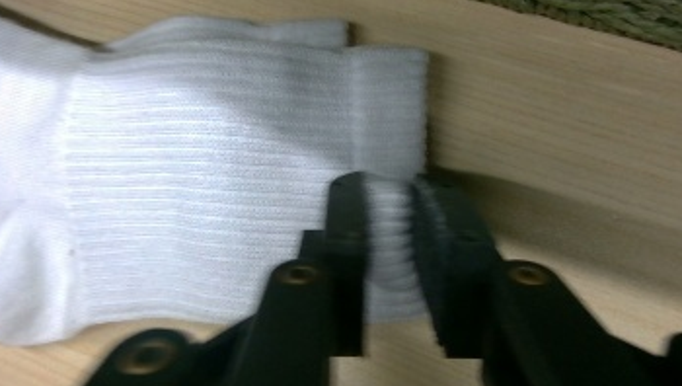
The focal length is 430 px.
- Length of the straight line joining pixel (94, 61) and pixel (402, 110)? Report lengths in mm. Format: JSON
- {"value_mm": 81}
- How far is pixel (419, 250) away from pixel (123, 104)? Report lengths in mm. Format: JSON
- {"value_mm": 78}
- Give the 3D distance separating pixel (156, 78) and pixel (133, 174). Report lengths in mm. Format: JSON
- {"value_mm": 25}
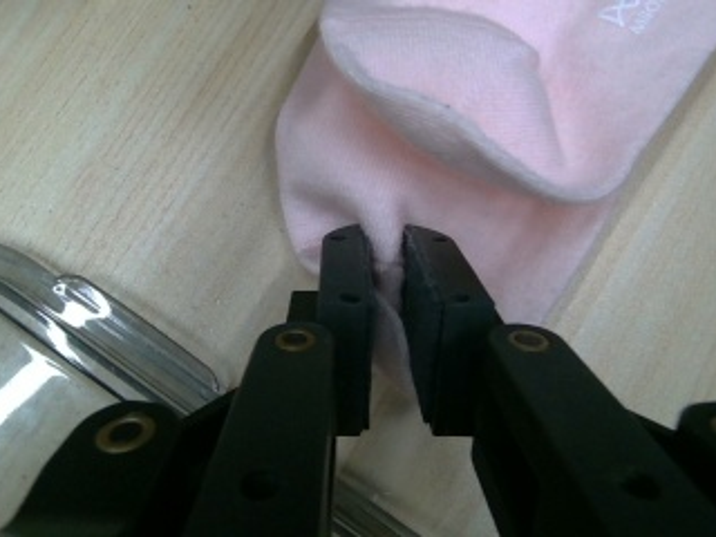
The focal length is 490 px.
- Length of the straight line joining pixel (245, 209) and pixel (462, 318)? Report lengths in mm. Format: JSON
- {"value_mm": 61}
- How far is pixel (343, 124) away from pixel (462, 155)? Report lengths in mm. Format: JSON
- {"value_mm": 25}
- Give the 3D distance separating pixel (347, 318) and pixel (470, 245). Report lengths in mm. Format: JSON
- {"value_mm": 40}
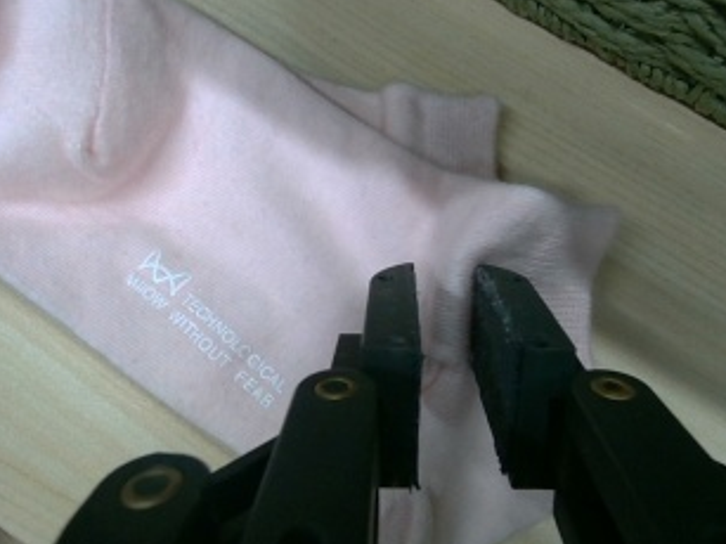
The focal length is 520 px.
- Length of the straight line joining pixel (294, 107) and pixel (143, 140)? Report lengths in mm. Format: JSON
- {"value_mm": 35}
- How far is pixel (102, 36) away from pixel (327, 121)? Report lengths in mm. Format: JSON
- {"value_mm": 56}
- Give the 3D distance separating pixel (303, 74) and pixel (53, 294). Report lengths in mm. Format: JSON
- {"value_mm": 77}
